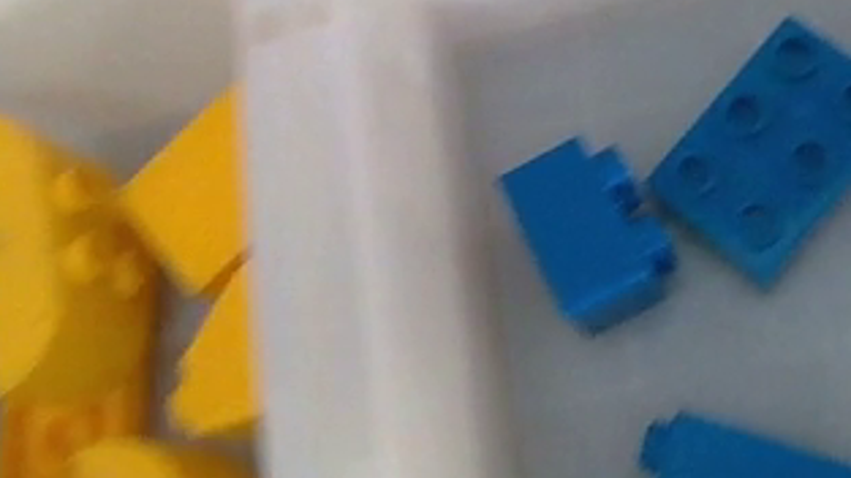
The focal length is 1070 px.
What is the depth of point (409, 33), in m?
0.217
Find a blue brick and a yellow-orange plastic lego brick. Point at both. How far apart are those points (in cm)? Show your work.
Blue brick: at (604, 256), depth: about 20.7 cm
Yellow-orange plastic lego brick: at (61, 270), depth: about 21.6 cm
Difference in the image plane: about 11.1 cm
Depth difference = 21.6 - 20.7 = 0.9 cm
Total distance = sqrt(difference in the image plane^2 + depth difference^2) = sqrt(11.1^2 + 0.9^2) = 11.1 cm
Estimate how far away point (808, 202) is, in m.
0.212
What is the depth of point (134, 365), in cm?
24.1
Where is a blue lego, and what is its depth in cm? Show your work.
Location: (797, 126)
Opposite edges: (720, 96), (842, 199)
Apparent size = sqrt((842 - 720)^2 + (199 - 96)^2) = 160 px
Actual size: about 3.2 cm
Depth = focal length * actual size / apparent size = 1070 * 3.2 / 160 = 21.4 cm
